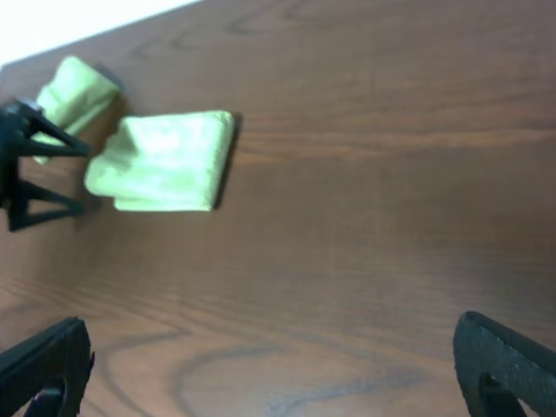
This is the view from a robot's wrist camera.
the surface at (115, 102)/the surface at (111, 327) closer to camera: the surface at (111, 327)
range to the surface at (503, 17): 36.3 centimetres
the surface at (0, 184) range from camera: 35.7 centimetres
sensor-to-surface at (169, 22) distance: 64.2 centimetres
